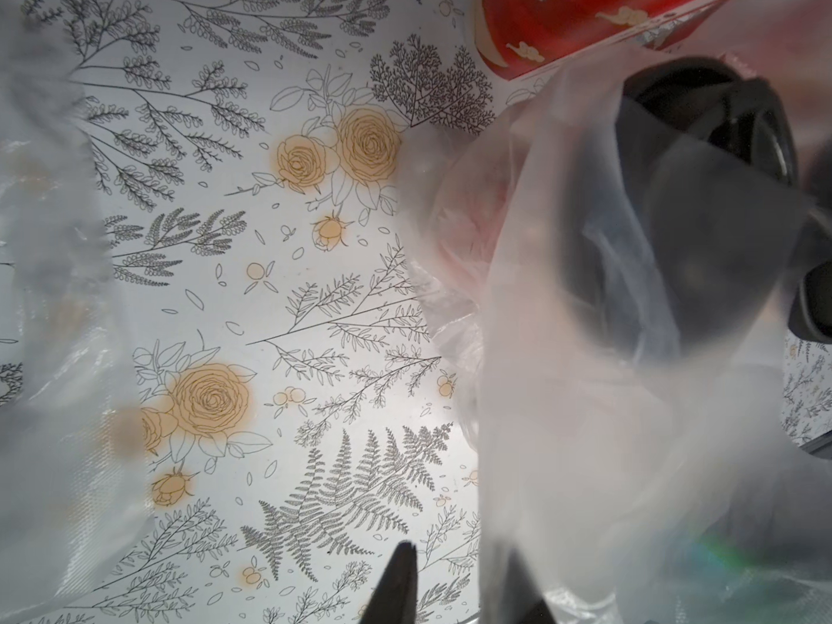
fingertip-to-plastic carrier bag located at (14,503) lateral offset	231 mm to the left.
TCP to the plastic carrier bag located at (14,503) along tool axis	87 mm.
